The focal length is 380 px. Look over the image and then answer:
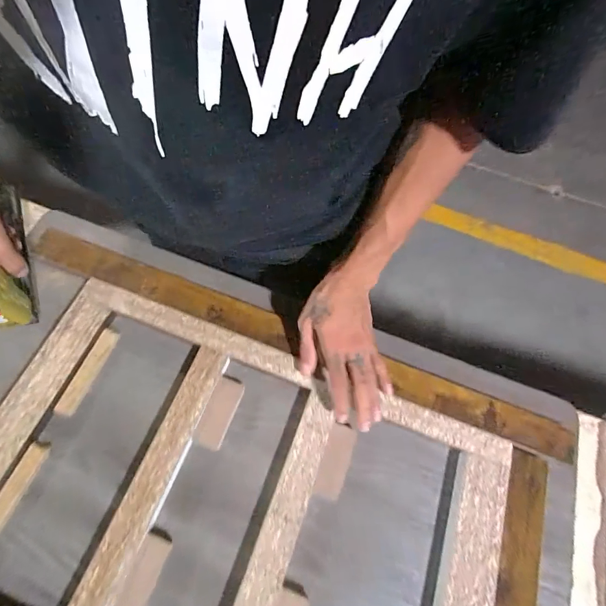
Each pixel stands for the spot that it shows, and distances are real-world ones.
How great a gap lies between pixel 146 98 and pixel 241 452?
14.35 inches

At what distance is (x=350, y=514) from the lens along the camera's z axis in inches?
16.24

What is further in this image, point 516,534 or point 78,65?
point 516,534

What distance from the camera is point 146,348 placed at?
1.555ft

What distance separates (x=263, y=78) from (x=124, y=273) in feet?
1.21

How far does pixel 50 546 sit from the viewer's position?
0.37m

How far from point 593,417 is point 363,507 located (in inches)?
12.97

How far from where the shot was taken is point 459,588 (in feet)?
1.25

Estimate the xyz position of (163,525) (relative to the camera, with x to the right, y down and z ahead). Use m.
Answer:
(-0.151, 0.239, 0.386)

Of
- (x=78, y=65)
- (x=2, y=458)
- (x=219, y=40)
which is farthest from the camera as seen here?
(x=2, y=458)

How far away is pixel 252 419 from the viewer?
17.76 inches

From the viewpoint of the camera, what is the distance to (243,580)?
371 millimetres

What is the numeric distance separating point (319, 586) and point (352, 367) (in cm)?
22.6

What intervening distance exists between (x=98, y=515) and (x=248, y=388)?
21.1 cm

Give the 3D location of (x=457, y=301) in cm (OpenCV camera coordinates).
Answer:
(52.1, -0.1, 132.3)

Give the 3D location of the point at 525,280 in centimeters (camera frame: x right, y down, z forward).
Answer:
(71.5, -7.0, 127.0)

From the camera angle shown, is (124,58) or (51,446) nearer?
(124,58)

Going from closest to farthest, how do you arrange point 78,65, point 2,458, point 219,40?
point 219,40
point 78,65
point 2,458

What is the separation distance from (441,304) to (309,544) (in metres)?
1.08

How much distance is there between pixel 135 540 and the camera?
36.5 cm

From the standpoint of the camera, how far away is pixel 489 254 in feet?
4.30

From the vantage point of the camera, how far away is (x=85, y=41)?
203 millimetres
